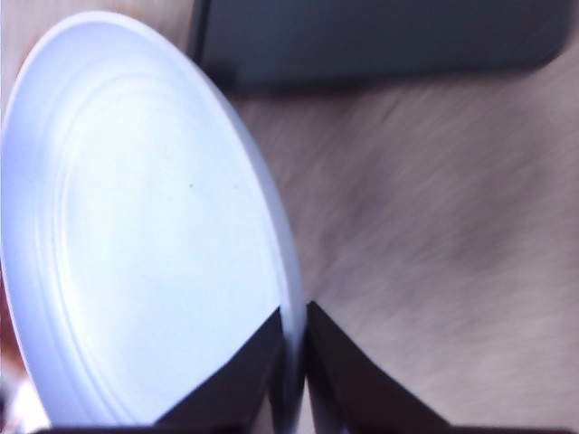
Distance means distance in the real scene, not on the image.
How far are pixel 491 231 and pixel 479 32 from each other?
99mm

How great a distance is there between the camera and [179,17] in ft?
1.166

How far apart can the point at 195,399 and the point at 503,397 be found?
16.6 cm

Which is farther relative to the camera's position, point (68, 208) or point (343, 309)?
point (343, 309)

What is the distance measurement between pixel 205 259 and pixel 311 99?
152 mm

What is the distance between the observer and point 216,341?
0.496 feet

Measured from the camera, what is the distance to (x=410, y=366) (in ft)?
0.692

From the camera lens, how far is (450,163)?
0.688ft

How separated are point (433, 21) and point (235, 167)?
155 mm

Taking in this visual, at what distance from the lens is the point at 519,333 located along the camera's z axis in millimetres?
184

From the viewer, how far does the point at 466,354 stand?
19.6 centimetres

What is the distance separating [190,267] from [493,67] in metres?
0.168

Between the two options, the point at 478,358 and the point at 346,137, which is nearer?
the point at 478,358

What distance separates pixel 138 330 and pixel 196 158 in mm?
91

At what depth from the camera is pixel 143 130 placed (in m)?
0.162

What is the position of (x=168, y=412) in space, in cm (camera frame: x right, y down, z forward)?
(-2.1, 3.3, 6.9)

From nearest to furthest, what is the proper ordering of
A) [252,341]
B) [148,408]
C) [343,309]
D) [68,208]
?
[252,341] < [148,408] < [68,208] < [343,309]

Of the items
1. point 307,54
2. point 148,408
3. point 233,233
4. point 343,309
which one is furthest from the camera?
point 307,54

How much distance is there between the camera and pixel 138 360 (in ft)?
0.617

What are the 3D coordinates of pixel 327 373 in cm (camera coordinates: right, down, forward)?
(0.6, 3.2, 8.2)

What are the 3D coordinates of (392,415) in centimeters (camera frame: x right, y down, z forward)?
(1.6, 3.3, 6.8)

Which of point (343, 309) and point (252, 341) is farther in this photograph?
point (343, 309)

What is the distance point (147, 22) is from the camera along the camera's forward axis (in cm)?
38.3
